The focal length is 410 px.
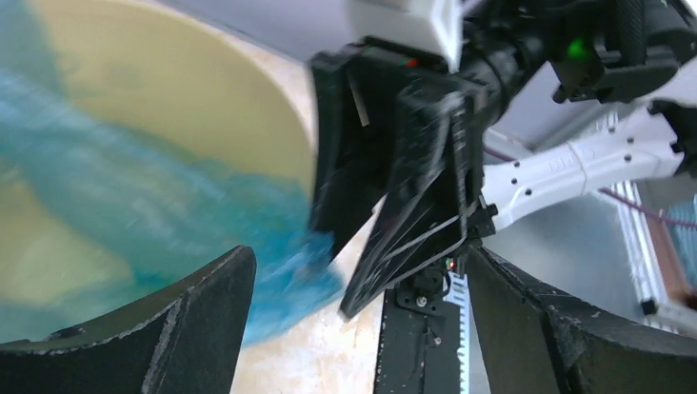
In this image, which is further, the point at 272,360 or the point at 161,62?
the point at 272,360

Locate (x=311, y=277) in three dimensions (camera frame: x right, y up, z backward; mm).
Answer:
(-20, -44, -223)

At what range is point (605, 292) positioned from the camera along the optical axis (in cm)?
70.3

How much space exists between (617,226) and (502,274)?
34.06 inches

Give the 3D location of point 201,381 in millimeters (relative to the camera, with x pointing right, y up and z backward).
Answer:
(-36, -46, -101)

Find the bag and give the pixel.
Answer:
(140,204)

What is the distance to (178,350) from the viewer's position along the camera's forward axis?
89 mm

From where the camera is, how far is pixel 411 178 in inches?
7.20

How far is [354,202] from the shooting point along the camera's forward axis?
0.236 metres

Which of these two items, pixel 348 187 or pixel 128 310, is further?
pixel 348 187

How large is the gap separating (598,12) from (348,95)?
0.140 m

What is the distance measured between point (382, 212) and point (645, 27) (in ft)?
0.565

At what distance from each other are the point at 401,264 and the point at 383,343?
0.313 m

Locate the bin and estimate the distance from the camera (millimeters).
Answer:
(140, 71), 285 millimeters

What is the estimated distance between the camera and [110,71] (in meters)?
0.281

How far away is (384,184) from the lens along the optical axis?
243 millimetres

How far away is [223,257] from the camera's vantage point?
0.433ft

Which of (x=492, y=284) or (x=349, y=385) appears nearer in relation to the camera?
(x=492, y=284)

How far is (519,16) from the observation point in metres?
0.211
